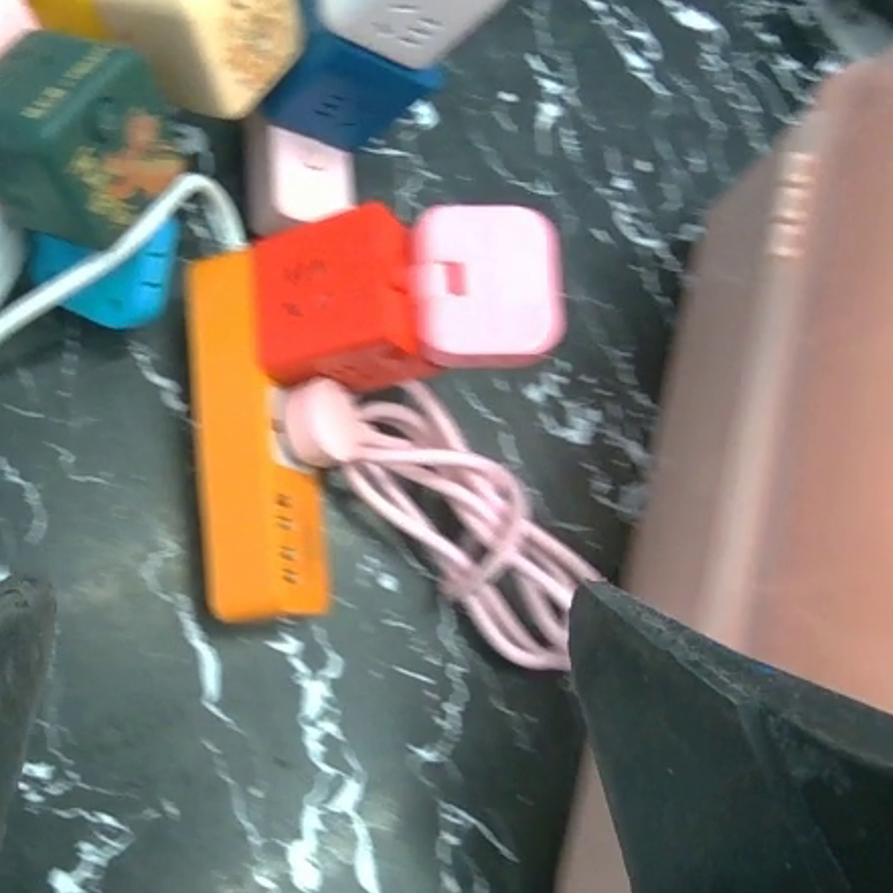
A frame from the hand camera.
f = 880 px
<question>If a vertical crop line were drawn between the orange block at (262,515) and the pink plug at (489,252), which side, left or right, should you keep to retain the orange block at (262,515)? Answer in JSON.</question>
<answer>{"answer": "left"}</answer>
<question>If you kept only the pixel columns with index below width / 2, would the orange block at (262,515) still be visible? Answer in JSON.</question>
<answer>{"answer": "yes"}</answer>
